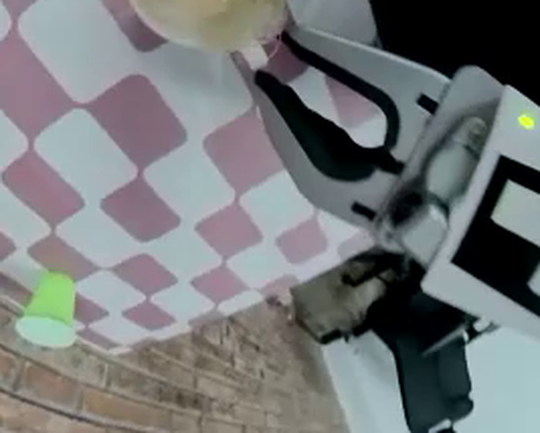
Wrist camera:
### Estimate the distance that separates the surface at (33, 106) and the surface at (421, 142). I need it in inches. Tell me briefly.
Estimated: 12.2 in.

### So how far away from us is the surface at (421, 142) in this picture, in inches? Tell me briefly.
It's 5.8 in away.

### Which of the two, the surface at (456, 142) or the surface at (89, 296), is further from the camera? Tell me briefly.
The surface at (89, 296).

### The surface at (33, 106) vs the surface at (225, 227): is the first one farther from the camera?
no

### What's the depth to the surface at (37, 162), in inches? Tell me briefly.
Around 10.3 in.

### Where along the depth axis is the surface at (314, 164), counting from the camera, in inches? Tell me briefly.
7.1 in, roughly.

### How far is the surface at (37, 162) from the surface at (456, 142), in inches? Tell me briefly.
Around 13.8 in, point to point.

